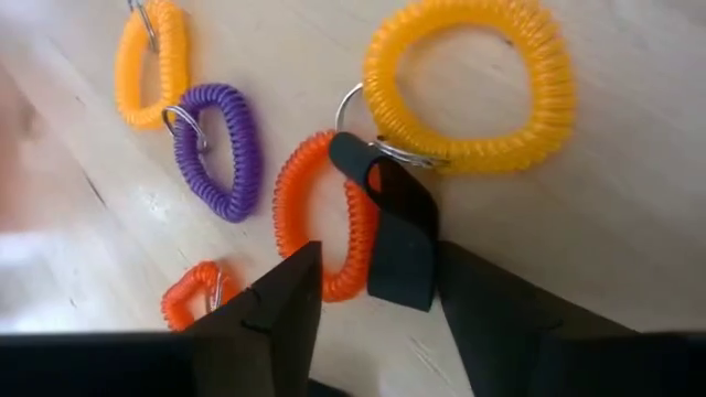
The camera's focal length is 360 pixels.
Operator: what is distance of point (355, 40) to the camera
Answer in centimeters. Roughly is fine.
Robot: approximately 10 cm
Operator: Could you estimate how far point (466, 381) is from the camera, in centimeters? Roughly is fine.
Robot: approximately 10 cm
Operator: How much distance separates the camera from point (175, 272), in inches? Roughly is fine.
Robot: approximately 6 in
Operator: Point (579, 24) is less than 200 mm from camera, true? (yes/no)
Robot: yes
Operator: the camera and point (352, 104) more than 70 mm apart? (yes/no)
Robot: yes
